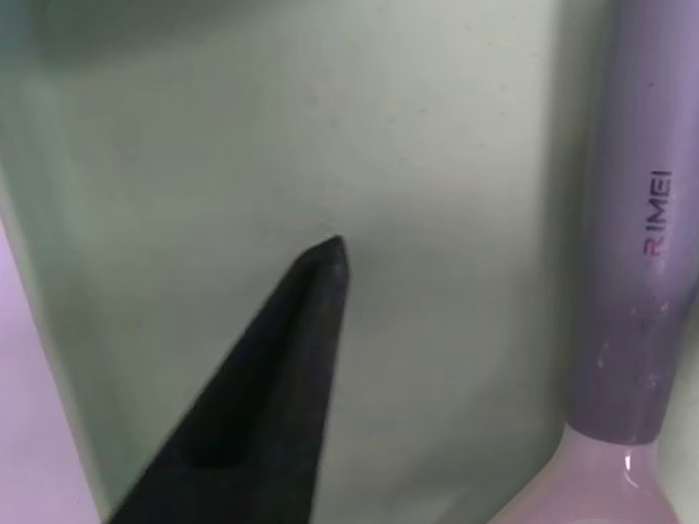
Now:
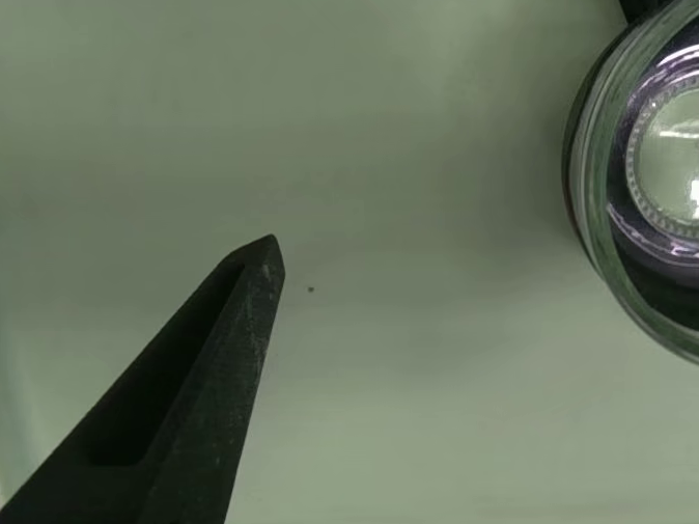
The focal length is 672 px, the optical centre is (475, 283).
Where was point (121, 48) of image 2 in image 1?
[361, 403]
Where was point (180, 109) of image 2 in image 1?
[437, 462]
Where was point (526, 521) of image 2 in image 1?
out of view
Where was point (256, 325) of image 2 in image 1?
on the gripper
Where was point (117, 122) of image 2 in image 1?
[362, 488]
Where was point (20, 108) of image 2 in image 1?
hidden
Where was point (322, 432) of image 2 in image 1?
out of view
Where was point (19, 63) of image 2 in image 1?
hidden
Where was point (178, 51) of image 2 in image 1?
[430, 396]
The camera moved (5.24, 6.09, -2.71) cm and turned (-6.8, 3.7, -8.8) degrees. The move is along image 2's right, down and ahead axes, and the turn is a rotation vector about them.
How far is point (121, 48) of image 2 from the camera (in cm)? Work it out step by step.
Match in image 1: (361, 403)
Lens distortion: small
With the camera's turn undone = (361, 403) rotated by (6.8, -3.7, 8.8) degrees = (307, 301)
Disparity in y = 301 - 48 = 253 px
Pixels from centre = 301 - 283 = 18 px
Depth = (focal length × move down - pixels from centre × move ahead) / disparity = (672 × 6.09 - 18 × (-2.71)) / 253 = (4092.48 - (-48.78)) / 253 = 4141.26 / 253 = 16.4 cm
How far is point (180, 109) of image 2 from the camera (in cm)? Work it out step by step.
Match in image 1: (437, 462)
Lens distortion: small
With the camera's turn undone = (437, 462) rotated by (6.8, -3.7, 8.8) degrees = (374, 369)
Disparity in y = 369 - 109 = 260 px
Pixels from centre = 369 - 283 = 86 px
Depth = (focal length × move down - pixels from centre × move ahead) / disparity = (672 × 6.09 - 86 × (-2.71)) / 260 = (4092.48 - (-233.06)) / 260 = 4325.54 / 260 = 16.6 cm
